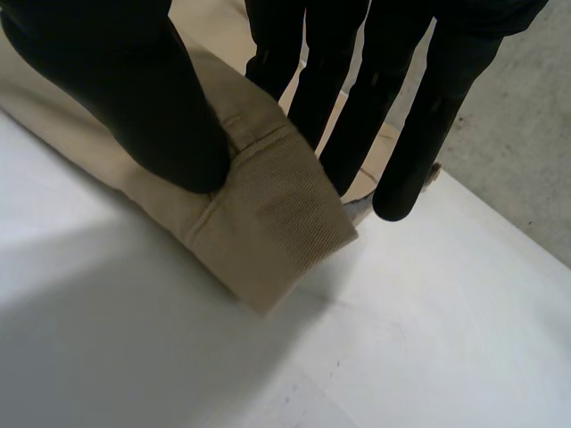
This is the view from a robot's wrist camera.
Q: Is the surface at column 451, row 213 located more distant from the camera compared to the surface at column 208, row 394?
A: yes
Q: camera-to-surface at column 377, row 302 minus camera-to-surface at column 120, row 354?
A: 8.1 cm
Q: Now find how far the surface at column 208, row 394 is from the surface at column 114, row 364.
A: 3.1 cm
Q: Give me the range from the camera to the surface at column 114, row 364.
A: 10.6 cm
Q: In this picture, how far from the camera is the surface at column 400, row 364?
A: 16.0 cm
Q: Depth estimate for the surface at column 405, row 333, please.
A: 18.1 cm
